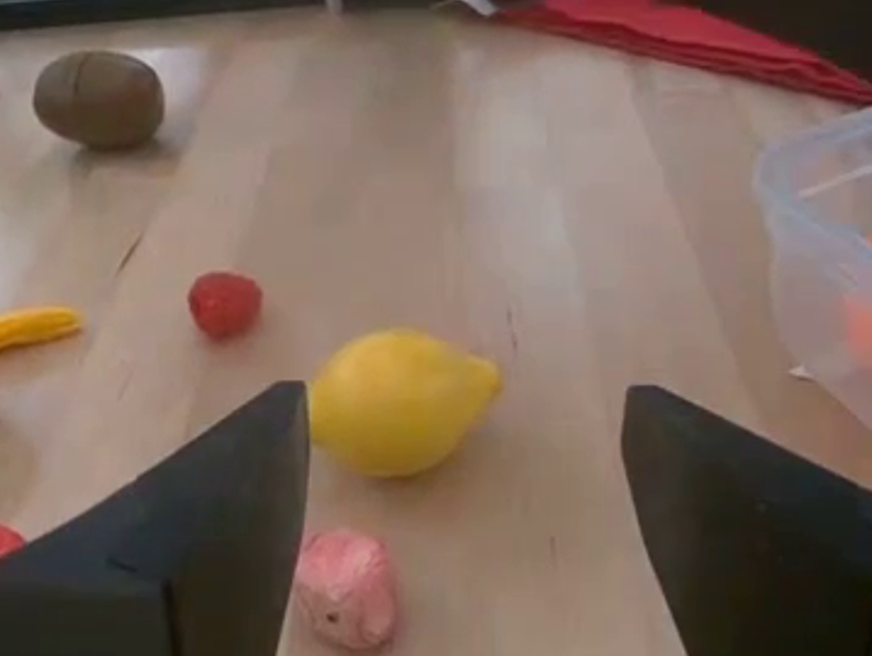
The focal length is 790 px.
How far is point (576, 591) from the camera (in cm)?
21.3
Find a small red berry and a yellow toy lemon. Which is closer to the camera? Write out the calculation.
Small red berry: at (225, 291), depth ≈ 30.0 cm
Yellow toy lemon: at (403, 388), depth ≈ 22.6 cm
Compare the depths: 22.6 < 30.0
Closer to the camera: yellow toy lemon
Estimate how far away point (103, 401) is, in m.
0.285
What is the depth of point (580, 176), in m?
0.364
